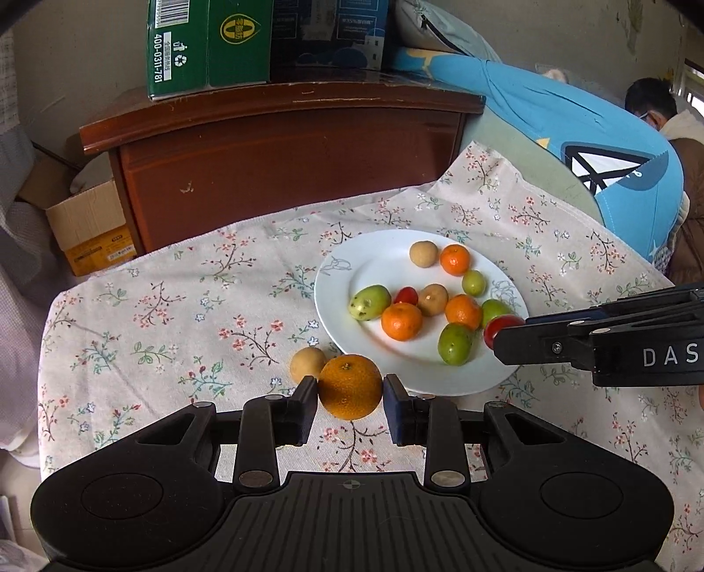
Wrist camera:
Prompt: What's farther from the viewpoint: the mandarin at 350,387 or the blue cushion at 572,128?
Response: the blue cushion

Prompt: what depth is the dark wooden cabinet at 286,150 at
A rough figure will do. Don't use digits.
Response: three hundred twenty-one millimetres

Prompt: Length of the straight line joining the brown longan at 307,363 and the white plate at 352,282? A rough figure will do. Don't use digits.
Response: one hundred eight millimetres

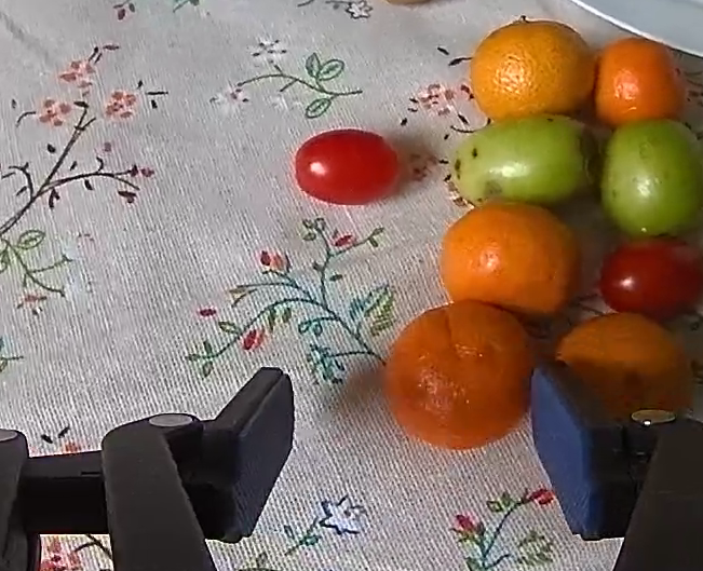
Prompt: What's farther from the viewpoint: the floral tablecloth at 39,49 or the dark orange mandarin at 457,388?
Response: the floral tablecloth

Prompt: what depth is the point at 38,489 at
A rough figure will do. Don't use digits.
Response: ninety-four millimetres

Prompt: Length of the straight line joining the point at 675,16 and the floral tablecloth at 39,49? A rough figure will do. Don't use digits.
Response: two hundred two millimetres

